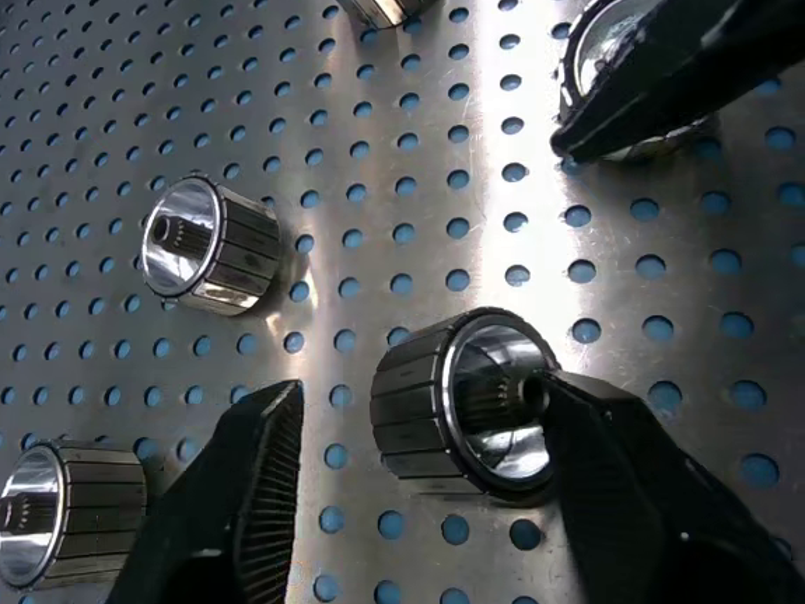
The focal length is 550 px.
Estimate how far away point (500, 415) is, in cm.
11.0
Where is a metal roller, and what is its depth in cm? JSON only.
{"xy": [74, 496], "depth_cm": 14.3}
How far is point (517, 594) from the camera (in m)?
0.12
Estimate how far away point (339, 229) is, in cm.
16.8
